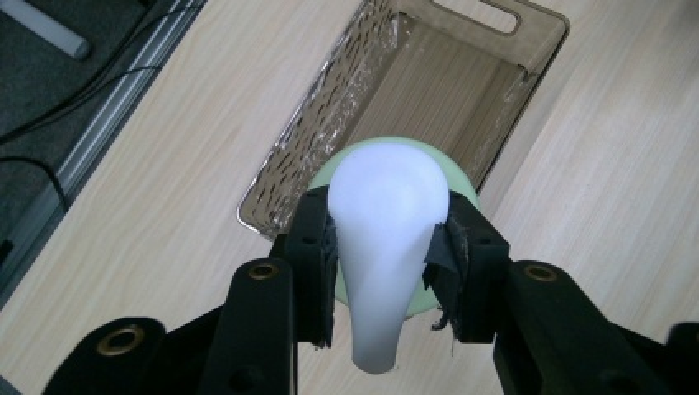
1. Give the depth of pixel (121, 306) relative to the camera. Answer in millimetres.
361 millimetres
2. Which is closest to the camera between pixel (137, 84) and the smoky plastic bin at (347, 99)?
The smoky plastic bin at (347, 99)
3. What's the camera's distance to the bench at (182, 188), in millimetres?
372 millimetres
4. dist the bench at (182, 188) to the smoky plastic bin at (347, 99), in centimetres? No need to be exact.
19 centimetres
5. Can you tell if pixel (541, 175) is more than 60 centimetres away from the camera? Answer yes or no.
No
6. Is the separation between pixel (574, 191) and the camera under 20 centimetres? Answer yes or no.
No
